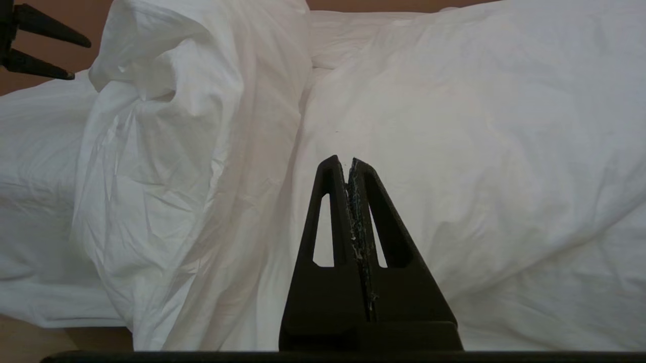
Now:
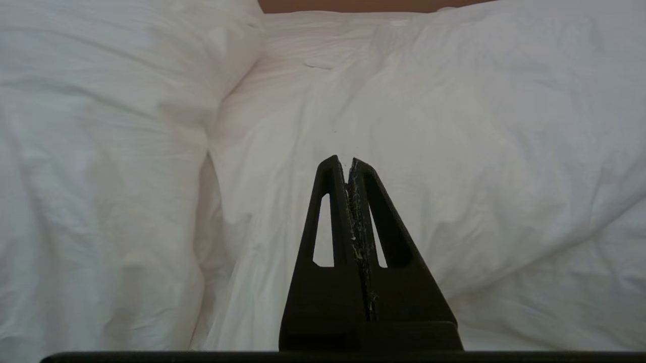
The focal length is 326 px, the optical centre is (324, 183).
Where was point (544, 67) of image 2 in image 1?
[547, 68]
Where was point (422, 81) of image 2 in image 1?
[424, 81]
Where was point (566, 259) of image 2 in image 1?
[568, 260]
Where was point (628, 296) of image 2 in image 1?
[630, 297]
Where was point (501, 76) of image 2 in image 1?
[504, 76]
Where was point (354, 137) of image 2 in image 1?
[356, 137]
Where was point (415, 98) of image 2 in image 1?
[418, 98]
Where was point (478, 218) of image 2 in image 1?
[480, 218]
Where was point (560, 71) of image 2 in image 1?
[564, 71]
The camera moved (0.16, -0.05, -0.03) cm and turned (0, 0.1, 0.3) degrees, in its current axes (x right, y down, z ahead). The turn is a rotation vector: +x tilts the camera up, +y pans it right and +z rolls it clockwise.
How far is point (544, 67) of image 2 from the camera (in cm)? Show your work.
Match in image 1: (547, 68)
Lens distortion: small
With the camera's turn undone = (547, 68) rotated by (0, -0.1, -0.3) degrees = (546, 67)
Disparity in x = 546 - 544 = 2 px, too small to triangulate
Depth: about 41.0 cm
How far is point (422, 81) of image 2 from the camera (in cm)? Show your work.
Match in image 1: (424, 81)
Lens distortion: small
With the camera's turn undone = (424, 81) rotated by (0, -0.1, -0.3) degrees = (423, 81)
Disparity in x = 423 - 422 = 1 px, too small to triangulate
Depth: about 41.9 cm
